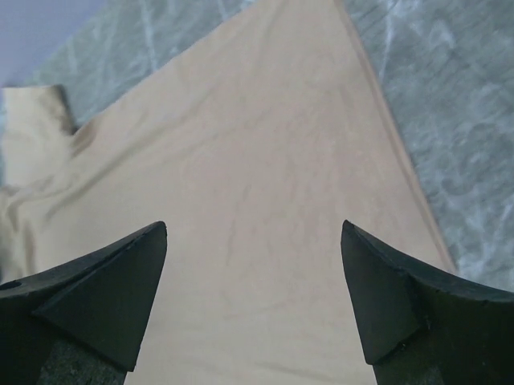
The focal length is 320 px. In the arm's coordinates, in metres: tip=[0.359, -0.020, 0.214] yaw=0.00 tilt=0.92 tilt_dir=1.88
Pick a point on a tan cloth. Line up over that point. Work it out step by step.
Tan cloth: pixel (259, 140)
Going straight down, the gripper lands at: (330, 205)
Error right in the picture ≈ -0.083 m
Error up in the picture ≈ 0.073 m
Picture right, in the arm's axes = (cos(yaw), sin(yaw)) = (cos(0.00), sin(0.00)) = (1.000, 0.000)
Picture up, in the arm's axes = (-sin(yaw), cos(yaw)) = (0.000, 1.000)
Move = error right × picture right + error up × picture up = -0.083 × (1.000, 0.000) + 0.073 × (0.000, 1.000) = (-0.083, 0.073) m
New position = tip + move = (0.359, -0.020) + (-0.083, 0.073) = (0.276, 0.053) m
Distance to move = √((-0.083)² + 0.073²) = 0.111 m
Lined up before the move (within 0.02 m)? 0.111 ≥ 0.02, so no
